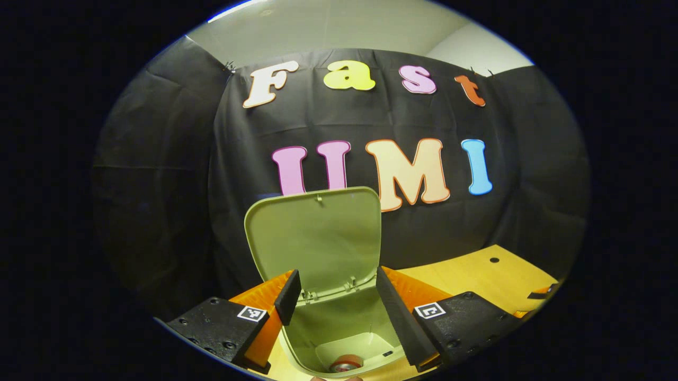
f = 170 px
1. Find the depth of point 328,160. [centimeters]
Point 328,160 sits about 59.6 cm away.
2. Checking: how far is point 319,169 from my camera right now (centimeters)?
The camera is 60.5 cm from point 319,169.
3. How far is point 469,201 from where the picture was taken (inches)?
The camera is 23.5 in from point 469,201.
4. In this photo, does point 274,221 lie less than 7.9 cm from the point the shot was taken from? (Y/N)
N.
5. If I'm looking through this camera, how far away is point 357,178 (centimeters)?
The camera is 60.5 cm from point 357,178.
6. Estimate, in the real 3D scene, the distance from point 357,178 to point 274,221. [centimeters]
46.7 cm
